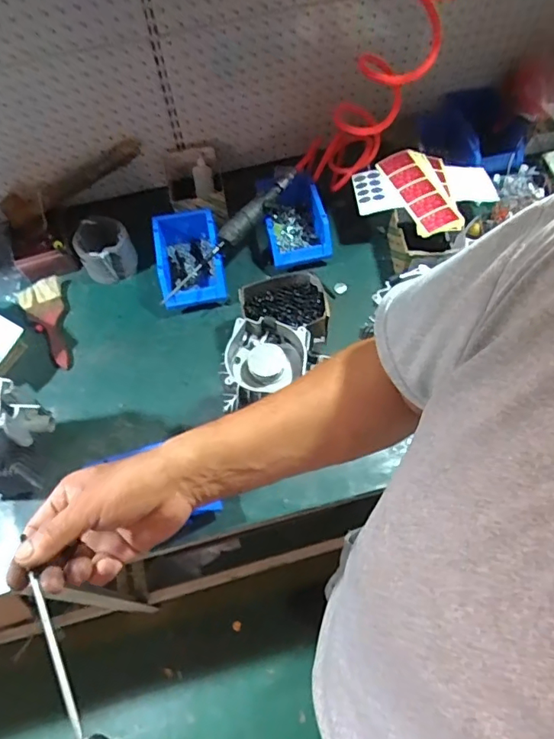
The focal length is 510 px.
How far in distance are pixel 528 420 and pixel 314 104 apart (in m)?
1.079

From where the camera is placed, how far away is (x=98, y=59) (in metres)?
0.899

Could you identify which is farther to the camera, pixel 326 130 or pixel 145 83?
pixel 326 130

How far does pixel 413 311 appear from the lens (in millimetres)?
369

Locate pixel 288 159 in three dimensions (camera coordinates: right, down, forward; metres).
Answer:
(0.028, -0.494, 1.214)

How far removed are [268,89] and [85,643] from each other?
1391 millimetres

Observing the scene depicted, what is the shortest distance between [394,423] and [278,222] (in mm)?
746

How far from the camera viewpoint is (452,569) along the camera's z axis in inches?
8.85

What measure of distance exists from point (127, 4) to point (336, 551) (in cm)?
123.5

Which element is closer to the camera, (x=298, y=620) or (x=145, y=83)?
(x=145, y=83)

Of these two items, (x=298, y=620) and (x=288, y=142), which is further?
(x=298, y=620)

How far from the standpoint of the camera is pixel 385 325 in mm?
399

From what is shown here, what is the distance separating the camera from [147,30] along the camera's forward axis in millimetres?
889

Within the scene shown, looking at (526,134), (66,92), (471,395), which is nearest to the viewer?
(471,395)

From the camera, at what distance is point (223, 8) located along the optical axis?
89.6cm

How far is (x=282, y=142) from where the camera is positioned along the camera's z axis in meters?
1.168

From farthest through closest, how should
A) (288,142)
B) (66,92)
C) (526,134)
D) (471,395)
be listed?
(288,142), (526,134), (66,92), (471,395)

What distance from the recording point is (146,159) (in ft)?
3.589

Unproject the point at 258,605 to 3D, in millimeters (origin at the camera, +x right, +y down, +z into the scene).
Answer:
(-50, 627, 1370)

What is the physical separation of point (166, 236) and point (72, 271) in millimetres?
208

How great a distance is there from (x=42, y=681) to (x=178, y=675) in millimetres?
337

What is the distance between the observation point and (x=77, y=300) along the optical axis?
3.382 feet

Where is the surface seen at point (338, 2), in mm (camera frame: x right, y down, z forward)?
(116, -691, 970)
